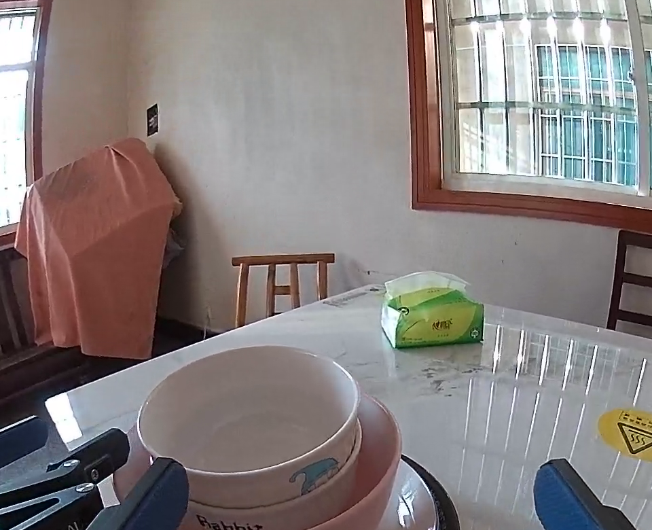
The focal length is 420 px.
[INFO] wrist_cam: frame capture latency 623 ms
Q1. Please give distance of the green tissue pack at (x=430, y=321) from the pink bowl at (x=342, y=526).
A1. The actual distance between the green tissue pack at (x=430, y=321) and the pink bowl at (x=342, y=526) is close to 0.43 m.

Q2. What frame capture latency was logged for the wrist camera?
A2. 623 ms

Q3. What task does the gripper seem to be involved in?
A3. Stacking or unstacking bowls

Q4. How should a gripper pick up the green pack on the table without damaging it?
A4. Grip its sides gently, without crushing it

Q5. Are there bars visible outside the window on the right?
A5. Yes

